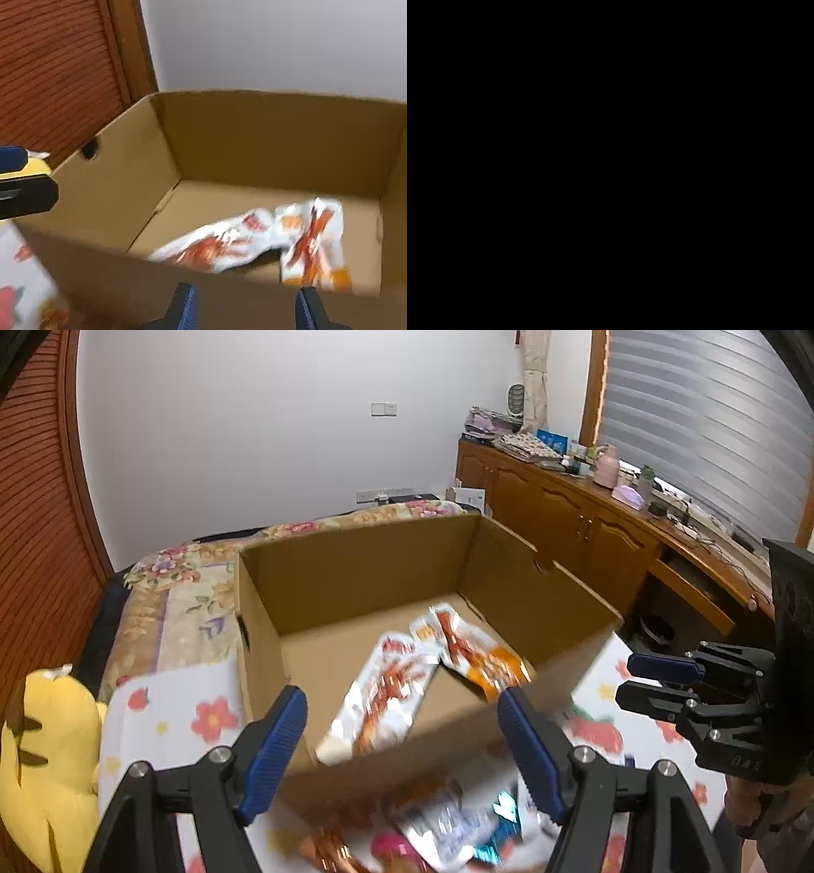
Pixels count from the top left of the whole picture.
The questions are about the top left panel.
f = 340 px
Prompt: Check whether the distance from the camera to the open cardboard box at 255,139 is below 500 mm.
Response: yes

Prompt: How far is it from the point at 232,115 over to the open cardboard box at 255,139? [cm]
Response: around 4 cm

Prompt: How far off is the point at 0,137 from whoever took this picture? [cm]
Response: around 81 cm

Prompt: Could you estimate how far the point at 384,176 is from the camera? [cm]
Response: around 34 cm

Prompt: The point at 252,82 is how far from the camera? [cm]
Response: around 213 cm

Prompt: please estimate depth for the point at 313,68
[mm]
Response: around 1902 mm

